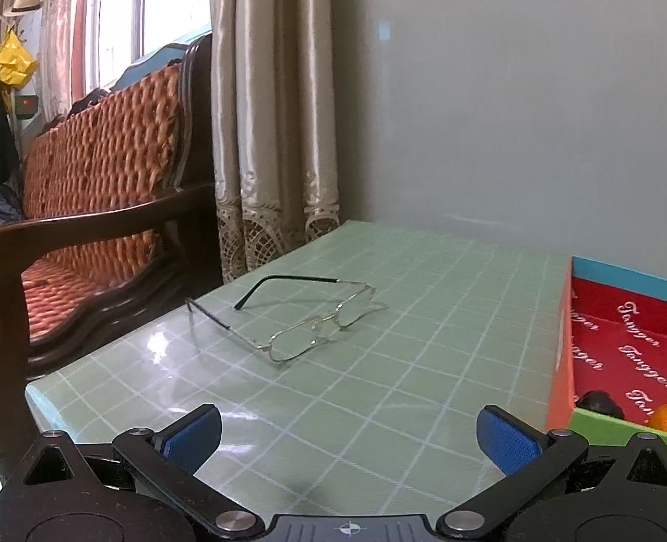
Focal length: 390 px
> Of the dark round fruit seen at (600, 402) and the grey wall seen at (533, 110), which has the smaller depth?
dark round fruit
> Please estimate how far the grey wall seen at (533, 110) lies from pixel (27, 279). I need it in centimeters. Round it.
134
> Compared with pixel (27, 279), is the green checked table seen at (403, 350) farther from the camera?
no
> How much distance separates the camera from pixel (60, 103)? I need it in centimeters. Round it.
133
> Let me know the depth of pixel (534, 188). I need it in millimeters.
526
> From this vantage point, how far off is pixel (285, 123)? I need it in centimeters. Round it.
64
